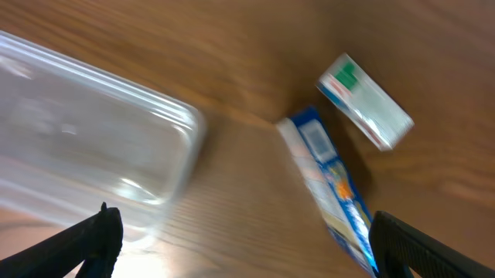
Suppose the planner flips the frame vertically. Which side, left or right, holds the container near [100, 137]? Left
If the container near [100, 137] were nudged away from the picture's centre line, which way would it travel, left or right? Left
